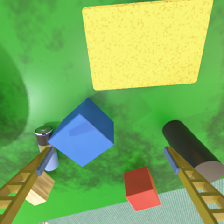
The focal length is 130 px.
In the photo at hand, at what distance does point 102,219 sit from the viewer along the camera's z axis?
1811 mm

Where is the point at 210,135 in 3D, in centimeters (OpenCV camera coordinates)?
(15.4, 3.7, 19.5)

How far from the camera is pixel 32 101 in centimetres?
17.3

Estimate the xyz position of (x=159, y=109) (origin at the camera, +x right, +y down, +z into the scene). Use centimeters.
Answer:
(6.7, -0.4, 17.6)

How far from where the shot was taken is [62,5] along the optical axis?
12.8 centimetres

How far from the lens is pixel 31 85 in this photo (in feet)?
0.534

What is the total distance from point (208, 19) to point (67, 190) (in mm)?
320

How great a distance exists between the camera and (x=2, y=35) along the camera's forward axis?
140mm

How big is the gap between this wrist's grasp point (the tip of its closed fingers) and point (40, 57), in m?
0.129

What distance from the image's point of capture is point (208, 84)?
0.525 ft

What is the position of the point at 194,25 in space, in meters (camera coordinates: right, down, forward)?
(0.068, -0.071, 0.103)

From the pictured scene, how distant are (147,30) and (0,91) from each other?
0.187 metres

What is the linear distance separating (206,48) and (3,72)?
0.240m

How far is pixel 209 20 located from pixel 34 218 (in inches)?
18.50

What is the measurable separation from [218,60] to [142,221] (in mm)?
2384

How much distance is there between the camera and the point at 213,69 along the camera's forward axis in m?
0.152

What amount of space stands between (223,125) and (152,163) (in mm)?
124

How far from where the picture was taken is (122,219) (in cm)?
181.2

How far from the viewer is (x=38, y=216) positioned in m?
0.293
